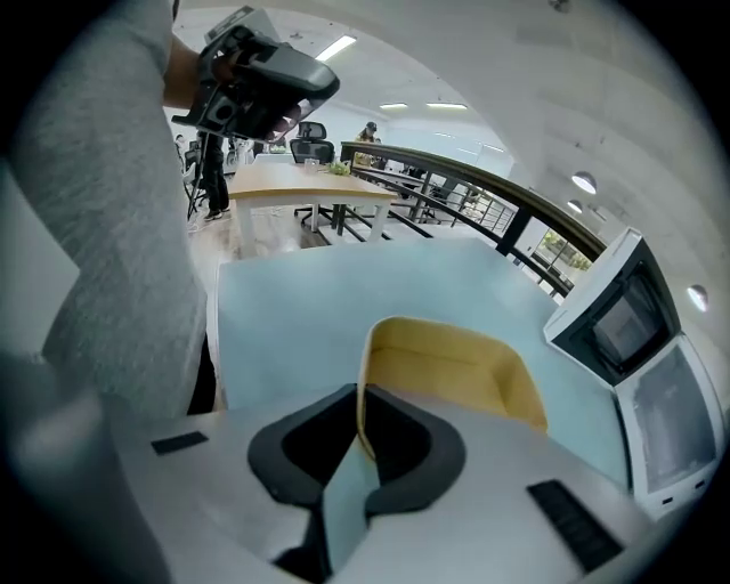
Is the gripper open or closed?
The gripper is closed on the edge of the yellow container.

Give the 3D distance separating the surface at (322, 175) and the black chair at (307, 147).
791mm

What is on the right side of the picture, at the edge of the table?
It is a white device with two dark, screen-like panels.

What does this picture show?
A wide-angle wrist view shows a gripper at a pale blue table with a yellow open container, beside a person in a grey top, in a bright office with desks and a railing.

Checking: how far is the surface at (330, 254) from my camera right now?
283mm

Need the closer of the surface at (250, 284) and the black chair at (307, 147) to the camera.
The surface at (250, 284)

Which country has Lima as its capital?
Peru

